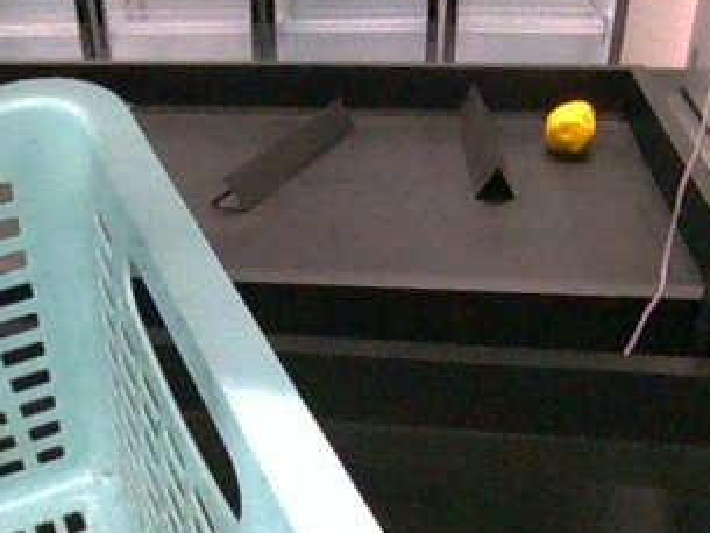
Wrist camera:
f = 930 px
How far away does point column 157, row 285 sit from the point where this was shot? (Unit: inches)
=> It's roughly 11.1 in from the lens.
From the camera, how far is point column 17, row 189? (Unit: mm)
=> 356 mm from the camera.
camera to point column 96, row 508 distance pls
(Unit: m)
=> The camera is 0.429 m from point column 96, row 508.
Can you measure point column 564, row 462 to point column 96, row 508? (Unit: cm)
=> Just about 44.0 cm.
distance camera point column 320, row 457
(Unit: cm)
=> About 22.1 cm from the camera.
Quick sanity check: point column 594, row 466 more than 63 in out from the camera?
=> no
